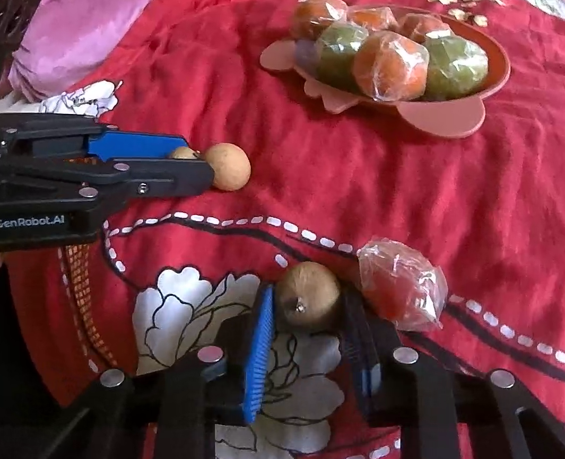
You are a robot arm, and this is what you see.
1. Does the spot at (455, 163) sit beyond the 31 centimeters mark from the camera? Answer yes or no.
no
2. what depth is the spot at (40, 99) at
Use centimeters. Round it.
Estimated at 33 centimeters.
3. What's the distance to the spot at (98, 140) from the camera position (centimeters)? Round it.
I'd say 15 centimeters.
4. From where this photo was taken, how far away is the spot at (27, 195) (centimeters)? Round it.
About 8 centimeters.
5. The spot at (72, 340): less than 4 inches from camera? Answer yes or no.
no
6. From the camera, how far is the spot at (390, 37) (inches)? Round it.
Approximately 5 inches.
